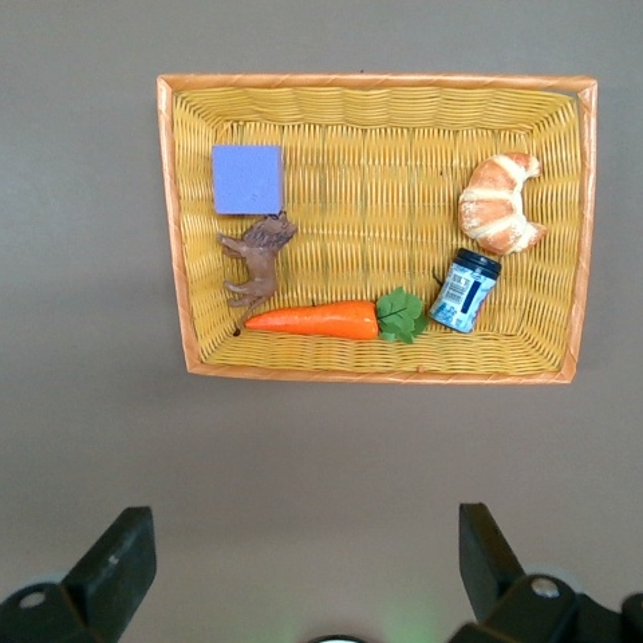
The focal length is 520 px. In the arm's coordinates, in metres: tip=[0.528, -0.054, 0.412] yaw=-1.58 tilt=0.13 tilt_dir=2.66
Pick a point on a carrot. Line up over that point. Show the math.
Carrot: at (350, 320)
Going straight down, the gripper lands at: (351, 291)
Gap right in the image ≈ -0.001 m
Gap up in the image ≈ -0.025 m
Image right, in the arm's axes = (cos(yaw), sin(yaw)) = (cos(-1.58), sin(-1.58)) = (-0.009, -1.000)
Image up, in the arm's axes = (-sin(yaw), cos(yaw)) = (1.000, -0.009)
Move = gap right · image right + gap up · image up = -0.001 · (-0.009, -1.000) + (-0.025) · (1.000, -0.009) = (-0.025, 0.001) m
New position = tip + move = (0.528, -0.054) + (-0.025, 0.001) = (0.503, -0.053) m
Distance to move = √((-0.025)² + 0.001²) = 0.025 m
Already lined up (within 0.02 m)? 0.025 ≥ 0.02, so no
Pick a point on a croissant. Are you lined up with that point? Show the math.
Croissant: at (493, 220)
Going straight down, the gripper lands at: (351, 291)
Gap right in the image ≈ 0.137 m
Gap up in the image ≈ 0.076 m
Image right, in the arm's axes = (cos(yaw), sin(yaw)) = (cos(-1.58), sin(-1.58)) = (-0.009, -1.000)
Image up, in the arm's axes = (-sin(yaw), cos(yaw)) = (1.000, -0.009)
Move = gap right · image right + gap up · image up = 0.137 · (-0.009, -1.000) + 0.076 · (1.000, -0.009) = (0.075, -0.138) m
New position = tip + move = (0.528, -0.054) + (0.075, -0.138) = (0.603, -0.192) m
Distance to move = √(0.075² + (-0.138)²) = 0.157 m
Lined up (within 0.02 m)? 0.157 ≥ 0.02, so no
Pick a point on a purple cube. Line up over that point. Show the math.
Purple cube: at (247, 170)
Going straight down, the gripper lands at: (351, 291)
Gap right in the image ≈ -0.091 m
Gap up in the image ≈ 0.123 m
Image right, in the arm's axes = (cos(yaw), sin(yaw)) = (cos(-1.58), sin(-1.58)) = (-0.009, -1.000)
Image up, in the arm's axes = (-sin(yaw), cos(yaw)) = (1.000, -0.009)
Move = gap right · image right + gap up · image up = -0.091 · (-0.009, -1.000) + 0.123 · (1.000, -0.009) = (0.124, 0.090) m
New position = tip + move = (0.528, -0.054) + (0.124, 0.090) = (0.652, 0.036) m
Distance to move = √(0.124² + 0.090²) = 0.153 m
Already lined up (within 0.02 m)? 0.153 ≥ 0.02, so no
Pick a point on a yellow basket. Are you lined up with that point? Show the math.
Yellow basket: at (383, 150)
Going straight down, the gripper lands at: (351, 291)
Gap right in the image ≈ 0.034 m
Gap up in the image ≈ 0.144 m
Image right, in the arm's axes = (cos(yaw), sin(yaw)) = (cos(-1.58), sin(-1.58)) = (-0.009, -1.000)
Image up, in the arm's axes = (-sin(yaw), cos(yaw)) = (1.000, -0.009)
Move = gap right · image right + gap up · image up = 0.034 · (-0.009, -1.000) + 0.144 · (1.000, -0.009) = (0.144, -0.035) m
New position = tip + move = (0.528, -0.054) + (0.144, -0.035) = (0.672, -0.089) m
Distance to move = √(0.144² + (-0.035)²) = 0.148 m
Lined up (within 0.02 m)? 0.148 ≥ 0.02, so no
